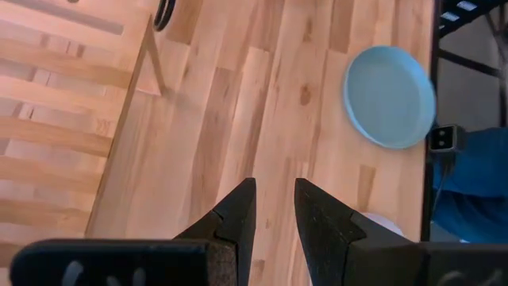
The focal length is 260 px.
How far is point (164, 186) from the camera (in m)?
0.35
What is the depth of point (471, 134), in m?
0.45
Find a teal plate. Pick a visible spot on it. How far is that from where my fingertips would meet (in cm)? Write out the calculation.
Where the fingertips would meet: pixel (279, 190), depth ≈ 11.0 cm
Teal plate: pixel (389, 90), depth ≈ 47.4 cm
Ahead = object depth − fingertip depth = 47.4 − 11.0 = 36.4 cm
Right of the fingertips ≈ 23.8 cm
Down from the fingertips ≈ -12.1 cm
Distance = √(ahead² + right² + down²) = √(36.4² + 23.8² + (-12.1)²) = 45.1 cm
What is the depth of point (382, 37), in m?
0.49
